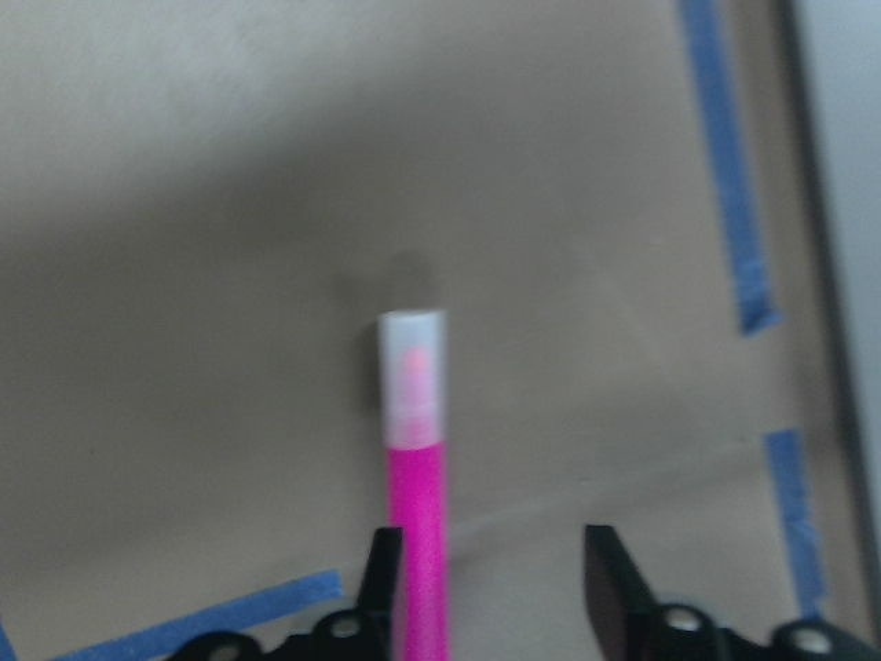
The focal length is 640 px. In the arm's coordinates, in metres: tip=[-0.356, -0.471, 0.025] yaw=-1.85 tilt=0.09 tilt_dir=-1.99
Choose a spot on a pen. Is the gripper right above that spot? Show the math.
Pen: pixel (417, 482)
Spot straight below the gripper: (476, 510)
Gap right in the picture: about -0.018 m
Gap up in the picture: about 0.013 m
Picture right, in the arm's axes = (cos(yaw), sin(yaw)) = (cos(-1.85), sin(-1.85)) = (-0.276, -0.961)
Picture up, in the arm's axes = (-sin(yaw), cos(yaw)) = (0.961, -0.276)
Move = gap right * picture right + gap up * picture up = -0.018 * (-0.276, -0.961) + 0.013 * (0.961, -0.276) = (0.017, 0.014) m
Target = tip + move = (-0.356, -0.471) + (0.017, 0.014) = (-0.339, -0.457) m
Length of the move = sqrt(0.017^2 + 0.014^2) = 0.022 m
Lined up (within 0.02 m)? 0.022 >= 0.02, so no
